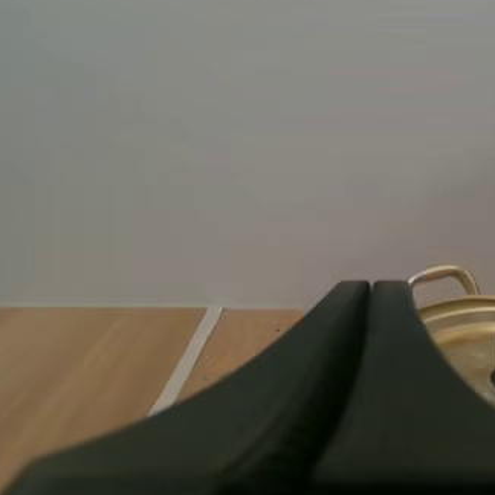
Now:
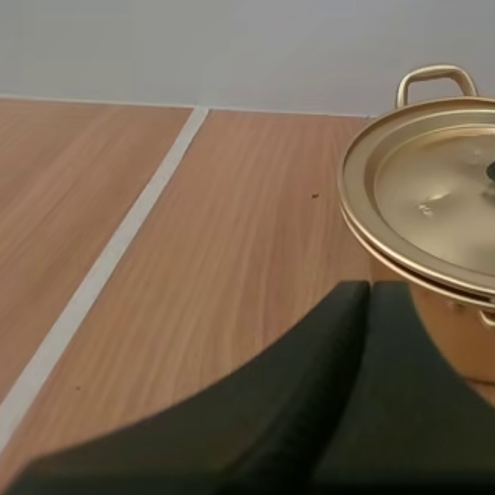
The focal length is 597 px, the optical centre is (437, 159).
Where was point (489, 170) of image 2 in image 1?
[493, 377]
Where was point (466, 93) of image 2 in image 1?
[469, 292]
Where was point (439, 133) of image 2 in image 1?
[444, 336]
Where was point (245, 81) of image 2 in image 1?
[258, 280]
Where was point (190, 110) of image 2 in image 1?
[204, 311]
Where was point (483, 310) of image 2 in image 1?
out of view
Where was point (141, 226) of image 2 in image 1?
hidden
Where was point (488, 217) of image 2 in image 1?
hidden
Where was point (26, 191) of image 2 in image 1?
[41, 408]
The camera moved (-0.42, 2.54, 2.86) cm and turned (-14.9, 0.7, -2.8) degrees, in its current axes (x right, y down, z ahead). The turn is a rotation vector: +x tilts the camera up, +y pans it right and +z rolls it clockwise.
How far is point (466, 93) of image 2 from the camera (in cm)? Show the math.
In image 1: (469, 292)
Lens distortion: small
Without the rotation = (469, 292) rotated by (14.9, -0.7, 2.8) degrees = (458, 136)
Parallax in y = 136 - 93 = 43 px
Pixels from centre = 136 - 159 = -23 px
Depth = (focal length * move down - pixels from centre * move ahead) / parallax = (597 * 2.54 - (-23) * 2.86) / 43 = (1516.38 - (-65.78)) / 43 = 1582.16 / 43 = 36.8 cm
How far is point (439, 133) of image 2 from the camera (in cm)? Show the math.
In image 1: (444, 336)
Lens distortion: small
Without the rotation = (444, 336) rotated by (14.9, -0.7, 2.8) degrees = (432, 176)
Parallax in y = 176 - 133 = 43 px
Pixels from centre = 176 - 159 = 17 px
Depth = (focal length * move down - pixels from centre * move ahead) / parallax = (597 * 2.54 - 17 * 2.86) / 43 = (1516.38 - 48.62) / 43 = 1467.76 / 43 = 34.1 cm
